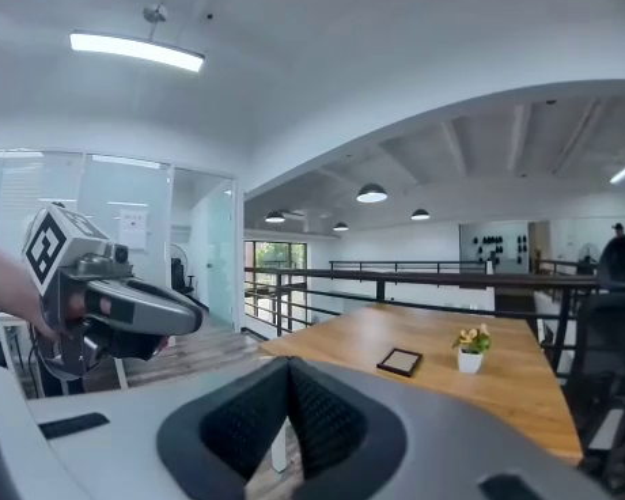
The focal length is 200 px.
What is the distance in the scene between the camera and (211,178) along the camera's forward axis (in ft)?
8.934

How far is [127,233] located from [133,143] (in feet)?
3.600

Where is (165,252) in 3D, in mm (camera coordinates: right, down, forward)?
(-1780, 15, 2111)

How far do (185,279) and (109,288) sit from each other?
4567 mm

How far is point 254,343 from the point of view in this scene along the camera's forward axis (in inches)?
97.94

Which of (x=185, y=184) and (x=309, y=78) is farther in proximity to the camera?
(x=185, y=184)

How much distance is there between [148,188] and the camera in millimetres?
1971

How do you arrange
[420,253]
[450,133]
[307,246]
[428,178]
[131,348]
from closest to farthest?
[131,348] → [450,133] → [428,178] → [420,253] → [307,246]

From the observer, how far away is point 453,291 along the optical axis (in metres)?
5.078

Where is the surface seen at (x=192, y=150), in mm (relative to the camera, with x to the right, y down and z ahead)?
(-1568, -1357, 2304)

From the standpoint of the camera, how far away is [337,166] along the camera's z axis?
4.610 m

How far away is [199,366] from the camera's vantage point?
1.765 m

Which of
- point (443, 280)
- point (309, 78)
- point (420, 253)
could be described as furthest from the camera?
point (420, 253)

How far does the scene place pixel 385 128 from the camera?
59.89 inches

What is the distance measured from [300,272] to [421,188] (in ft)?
17.290

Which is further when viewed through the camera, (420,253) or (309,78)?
(420,253)

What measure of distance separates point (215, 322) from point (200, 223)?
1.878 metres

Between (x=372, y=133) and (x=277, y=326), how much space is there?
7.838 ft

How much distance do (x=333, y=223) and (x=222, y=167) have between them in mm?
4745

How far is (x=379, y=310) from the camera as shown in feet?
4.175

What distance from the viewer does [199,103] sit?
2258 mm

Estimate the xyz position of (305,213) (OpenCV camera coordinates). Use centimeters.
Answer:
(-21.7, -109.5, 616.7)

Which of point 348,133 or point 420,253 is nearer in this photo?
point 348,133
